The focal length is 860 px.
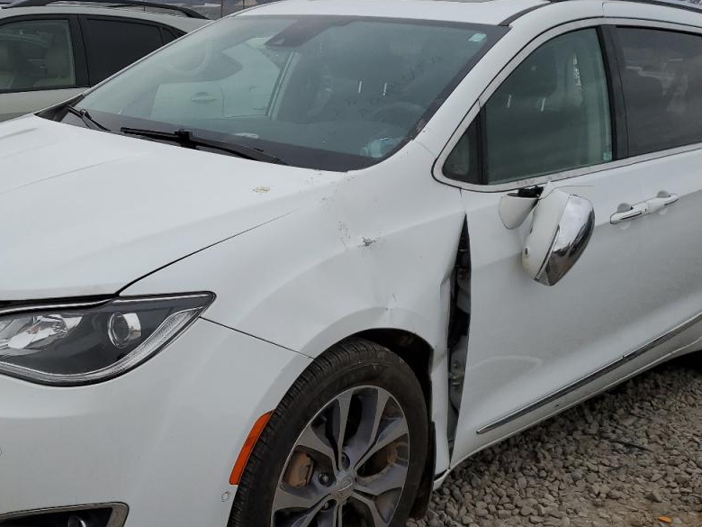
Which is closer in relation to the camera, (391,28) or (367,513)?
(367,513)

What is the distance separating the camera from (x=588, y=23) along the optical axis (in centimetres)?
319

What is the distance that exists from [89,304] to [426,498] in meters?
1.31

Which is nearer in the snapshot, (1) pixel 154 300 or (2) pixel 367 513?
(1) pixel 154 300

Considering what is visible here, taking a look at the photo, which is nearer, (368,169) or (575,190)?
(368,169)

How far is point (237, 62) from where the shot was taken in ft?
10.9

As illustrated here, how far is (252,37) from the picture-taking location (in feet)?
11.2

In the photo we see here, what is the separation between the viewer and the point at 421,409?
251cm

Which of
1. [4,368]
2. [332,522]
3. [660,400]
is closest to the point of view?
[4,368]

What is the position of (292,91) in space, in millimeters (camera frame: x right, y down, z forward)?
(-201, -588, 2969)

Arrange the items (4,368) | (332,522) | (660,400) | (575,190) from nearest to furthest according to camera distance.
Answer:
1. (4,368)
2. (332,522)
3. (575,190)
4. (660,400)

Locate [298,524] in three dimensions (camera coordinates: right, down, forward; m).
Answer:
(-0.14, 0.68, 2.24)

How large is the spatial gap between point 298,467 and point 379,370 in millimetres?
336

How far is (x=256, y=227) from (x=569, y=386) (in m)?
1.53

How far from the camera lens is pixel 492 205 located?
2.64 metres

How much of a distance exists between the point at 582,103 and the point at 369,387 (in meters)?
1.43

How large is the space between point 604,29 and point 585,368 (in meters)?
1.24

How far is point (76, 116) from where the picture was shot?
3210 mm

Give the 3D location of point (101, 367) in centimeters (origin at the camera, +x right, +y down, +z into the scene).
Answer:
(-54, 23, 182)

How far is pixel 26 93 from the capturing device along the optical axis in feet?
17.1

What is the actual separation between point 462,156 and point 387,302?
1.90 ft

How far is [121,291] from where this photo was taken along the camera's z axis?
1880mm

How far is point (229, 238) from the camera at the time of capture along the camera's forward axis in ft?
6.71
